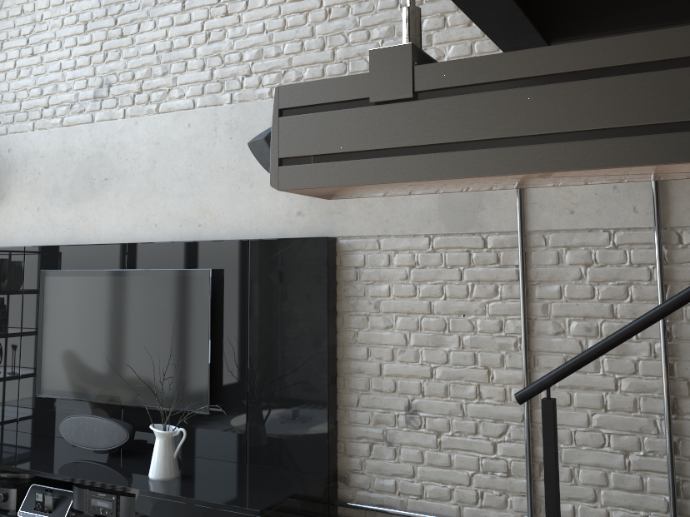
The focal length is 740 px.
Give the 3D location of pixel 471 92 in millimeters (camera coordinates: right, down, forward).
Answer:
(123, -162, 713)

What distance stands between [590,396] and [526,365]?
290mm

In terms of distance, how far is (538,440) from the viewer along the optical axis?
3.37m

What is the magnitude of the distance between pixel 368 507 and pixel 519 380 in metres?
0.98

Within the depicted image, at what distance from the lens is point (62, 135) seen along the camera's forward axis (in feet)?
15.6

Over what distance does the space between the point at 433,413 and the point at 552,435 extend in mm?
1199

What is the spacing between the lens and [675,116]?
2.06ft

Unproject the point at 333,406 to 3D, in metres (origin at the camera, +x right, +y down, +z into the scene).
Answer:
(-0.06, 0.74, 3.78)

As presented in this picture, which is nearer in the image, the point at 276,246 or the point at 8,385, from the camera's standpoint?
the point at 276,246

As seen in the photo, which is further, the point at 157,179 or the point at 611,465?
the point at 157,179

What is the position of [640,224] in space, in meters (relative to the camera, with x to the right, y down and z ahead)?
(1.25, -0.15, 3.17)

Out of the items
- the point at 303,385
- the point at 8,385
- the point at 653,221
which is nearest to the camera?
the point at 653,221

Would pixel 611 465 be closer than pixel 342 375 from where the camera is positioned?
Yes

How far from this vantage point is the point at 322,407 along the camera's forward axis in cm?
375

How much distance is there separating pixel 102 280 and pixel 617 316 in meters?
2.83

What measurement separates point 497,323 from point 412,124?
9.25 ft

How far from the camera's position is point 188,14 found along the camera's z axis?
4305mm

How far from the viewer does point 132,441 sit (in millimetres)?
4294

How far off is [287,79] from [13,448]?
8.57ft

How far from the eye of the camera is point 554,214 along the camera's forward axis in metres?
3.33

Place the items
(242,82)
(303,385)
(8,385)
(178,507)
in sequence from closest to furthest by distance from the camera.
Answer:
1. (178,507)
2. (303,385)
3. (242,82)
4. (8,385)

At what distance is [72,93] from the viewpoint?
15.5 feet

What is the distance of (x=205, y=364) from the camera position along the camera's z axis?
3.99m
